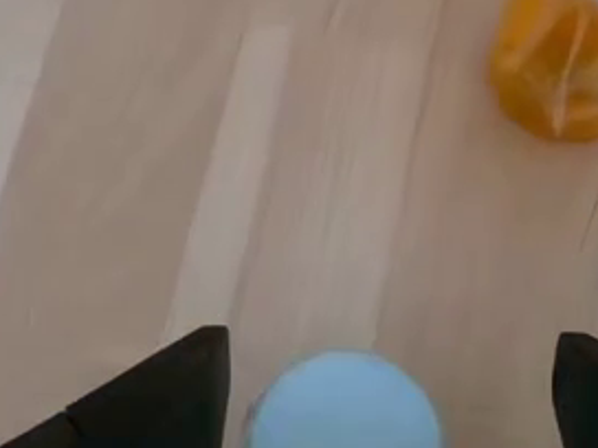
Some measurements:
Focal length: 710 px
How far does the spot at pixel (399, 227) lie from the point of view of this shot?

16.2 centimetres

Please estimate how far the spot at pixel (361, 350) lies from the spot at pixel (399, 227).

2.9 centimetres

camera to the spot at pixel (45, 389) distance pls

15.6 centimetres

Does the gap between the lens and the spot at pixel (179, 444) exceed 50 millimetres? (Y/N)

Y

